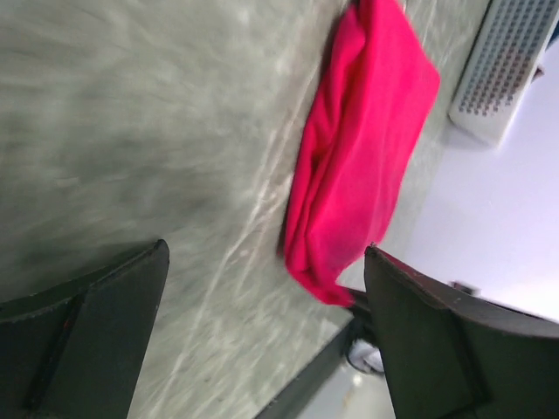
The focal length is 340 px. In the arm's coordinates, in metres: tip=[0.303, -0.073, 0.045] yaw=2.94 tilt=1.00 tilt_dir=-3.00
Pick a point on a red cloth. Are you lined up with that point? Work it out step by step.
Red cloth: pixel (379, 85)
Spot straight below the gripper: (200, 221)
Error right in the picture ≈ 0.145 m
Error up in the picture ≈ 0.041 m
Picture right, in the arm's axes = (cos(yaw), sin(yaw)) = (cos(2.94), sin(2.94)) = (-0.980, 0.200)
Picture up, in the arm's axes = (-sin(yaw), cos(yaw)) = (-0.200, -0.980)
Move = error right · picture right + error up · picture up = 0.145 · (-0.980, 0.200) + 0.041 · (-0.200, -0.980) = (-0.150, -0.011) m
New position = tip + move = (0.303, -0.073) + (-0.150, -0.011) = (0.153, -0.084) m
Length of the move = √((-0.150)² + (-0.011)²) = 0.150 m
Lined up (within 0.02 m)? 0.150 ≥ 0.02, so no
